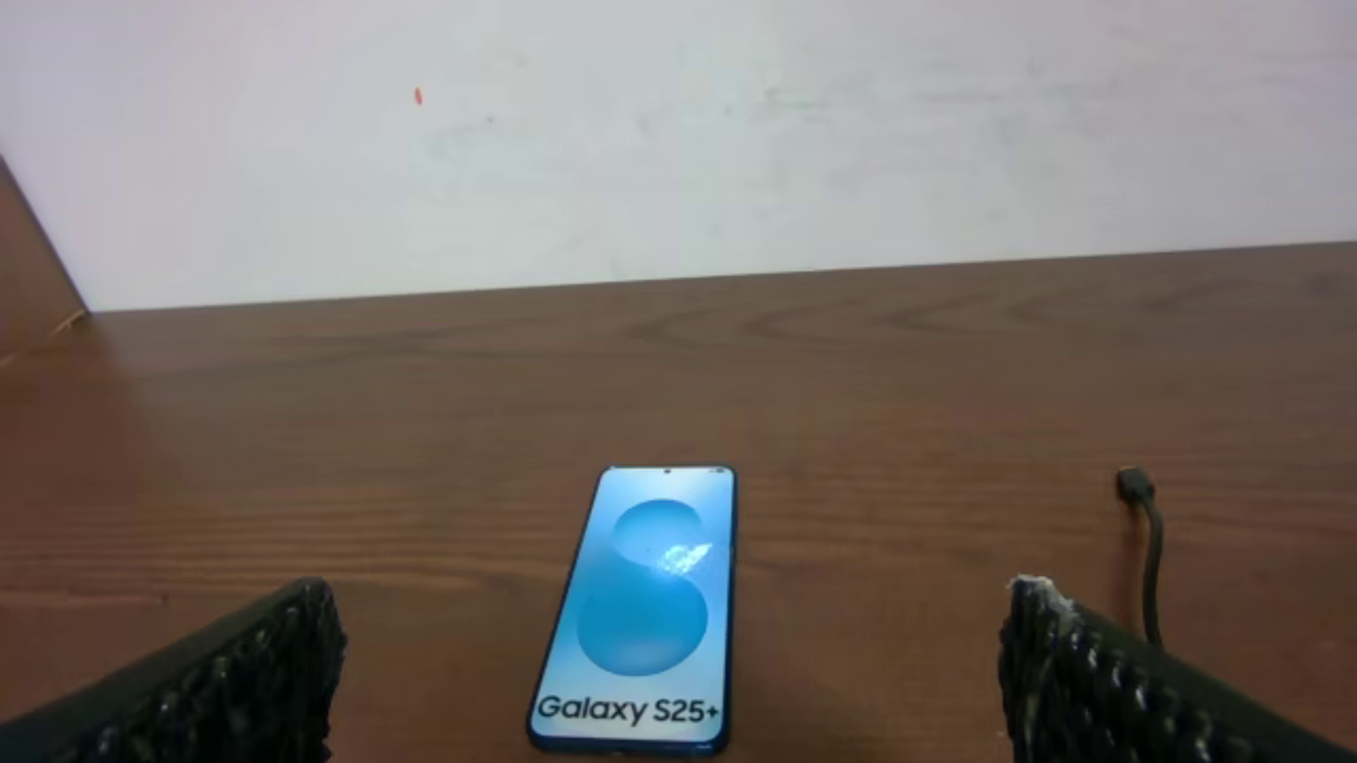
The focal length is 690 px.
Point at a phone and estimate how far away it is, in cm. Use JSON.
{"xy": [632, 681], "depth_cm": 26.9}
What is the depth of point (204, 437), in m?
0.45
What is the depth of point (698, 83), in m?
0.54
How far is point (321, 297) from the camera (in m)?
0.63
